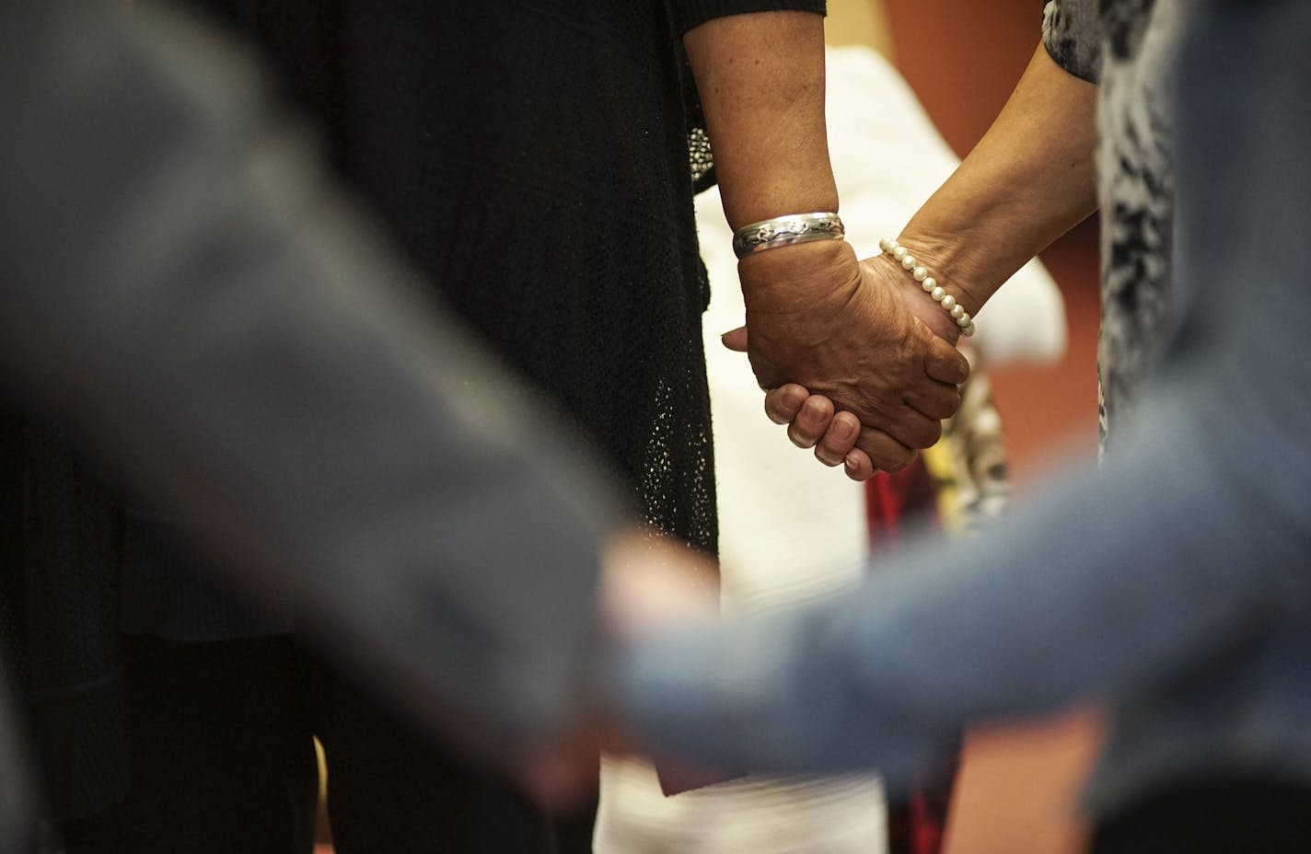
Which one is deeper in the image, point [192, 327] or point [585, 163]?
Point [585, 163].
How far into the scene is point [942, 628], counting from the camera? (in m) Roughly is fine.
0.61 metres.
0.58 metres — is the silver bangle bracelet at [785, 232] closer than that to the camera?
No.
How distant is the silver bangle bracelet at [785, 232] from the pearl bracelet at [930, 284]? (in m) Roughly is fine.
0.15 metres.
